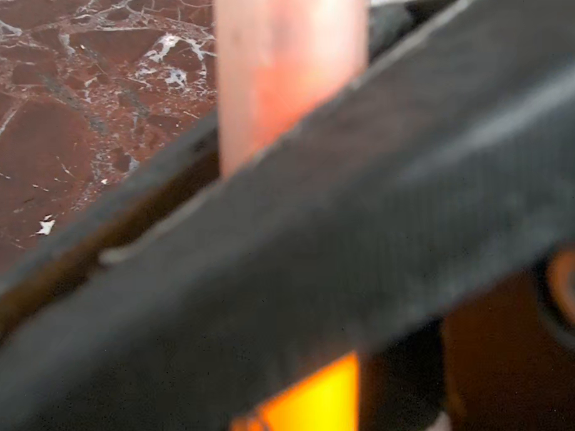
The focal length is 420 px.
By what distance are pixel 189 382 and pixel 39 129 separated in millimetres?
375

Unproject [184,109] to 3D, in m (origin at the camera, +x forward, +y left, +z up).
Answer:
(0.397, 0.098, 0.096)

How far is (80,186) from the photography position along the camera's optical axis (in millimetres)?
326

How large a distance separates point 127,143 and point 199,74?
0.381 ft

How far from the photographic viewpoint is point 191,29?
0.466 metres

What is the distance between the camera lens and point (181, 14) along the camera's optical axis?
47.6 centimetres

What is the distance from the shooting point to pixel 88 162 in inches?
13.39

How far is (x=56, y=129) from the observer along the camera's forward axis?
34.8 cm

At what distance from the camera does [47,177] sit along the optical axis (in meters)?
0.324

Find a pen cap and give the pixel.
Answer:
[291, 6]

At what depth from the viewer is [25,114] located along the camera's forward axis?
34.8 cm

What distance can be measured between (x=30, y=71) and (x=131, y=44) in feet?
0.322

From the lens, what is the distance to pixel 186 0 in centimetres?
49.3

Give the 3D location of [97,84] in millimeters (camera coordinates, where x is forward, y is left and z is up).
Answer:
(385, 177, 115)

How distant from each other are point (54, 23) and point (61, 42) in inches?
1.16
